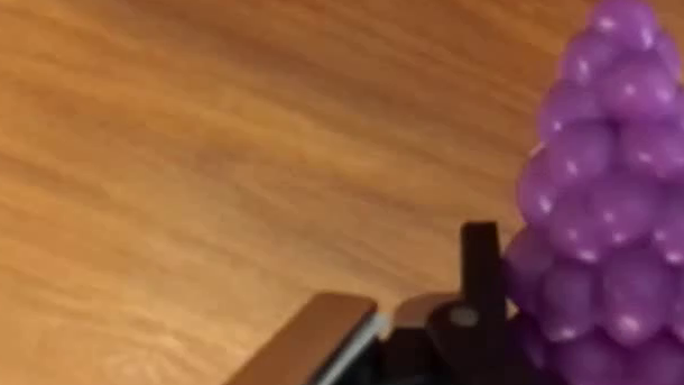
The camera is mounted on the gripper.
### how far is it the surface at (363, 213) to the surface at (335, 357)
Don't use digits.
Eleven centimetres.

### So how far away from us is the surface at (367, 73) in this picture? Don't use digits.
Twenty centimetres.

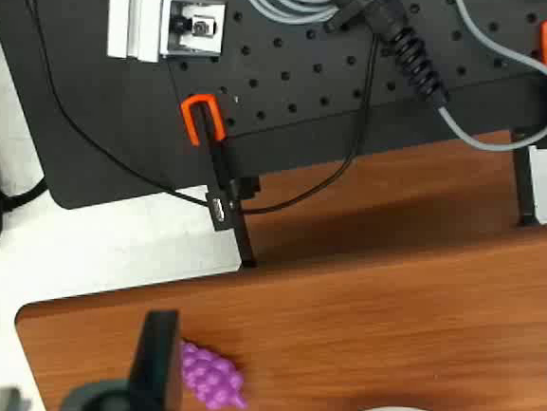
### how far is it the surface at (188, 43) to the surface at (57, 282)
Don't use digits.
One hundred eleven centimetres.

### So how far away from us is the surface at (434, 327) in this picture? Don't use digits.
Fifty-five centimetres.

